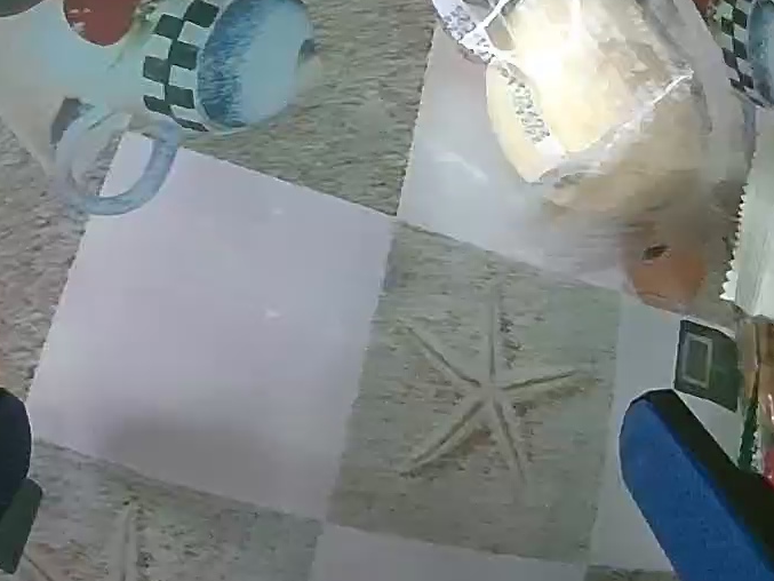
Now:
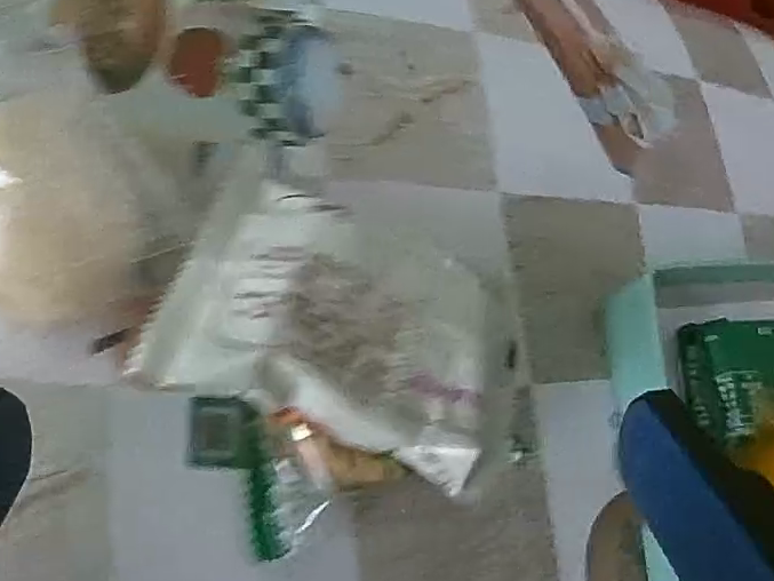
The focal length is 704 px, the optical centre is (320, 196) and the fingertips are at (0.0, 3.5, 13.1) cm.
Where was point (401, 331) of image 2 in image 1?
out of view
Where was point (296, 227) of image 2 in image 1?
out of view
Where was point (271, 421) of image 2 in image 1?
[766, 363]
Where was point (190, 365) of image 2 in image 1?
out of view
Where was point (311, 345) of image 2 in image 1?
out of view
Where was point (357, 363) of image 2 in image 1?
out of view
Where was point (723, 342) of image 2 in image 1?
out of view
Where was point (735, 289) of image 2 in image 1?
out of view
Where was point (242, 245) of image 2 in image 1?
out of view
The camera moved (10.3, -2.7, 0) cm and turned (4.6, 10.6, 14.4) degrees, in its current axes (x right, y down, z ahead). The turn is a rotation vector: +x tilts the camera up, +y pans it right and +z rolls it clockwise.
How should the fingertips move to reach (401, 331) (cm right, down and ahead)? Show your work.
In image 1: out of view, so can't triangulate
Estimated depth: about 15.6 cm
Right of the camera = (x - centre x) * depth / focal length = (401 - 320) * 15.6 / 704 = 1.8 cm
Down from the camera = (y - centre y) * depth / focal length = (331 - 196) * 15.6 / 704 = 3.0 cm
From the fingertips = (right, down, depth) - fingertips = (1.8, 3.0, 15.6) - (0.0, 3.5, 13.1) = (1.8, -0.5, 2.5) cm
Between the fingers? no
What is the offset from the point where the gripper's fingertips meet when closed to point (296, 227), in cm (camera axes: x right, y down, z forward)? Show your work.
In image 1: out of view, so can't triangulate
Estimated depth: about 16.7 cm
Right of the camera = (x - centre x) * depth / focal length = (296 - 320) * 16.7 / 704 = -0.6 cm
Down from the camera = (y - centre y) * depth / focal length = (227 - 196) * 16.7 / 704 = 0.7 cm
From the fingertips = (right, down, depth) - fingertips = (-0.6, 0.7, 16.7) - (0.0, 3.5, 13.1) = (-0.6, -2.8, 3.6) cm
Between the fingers? no
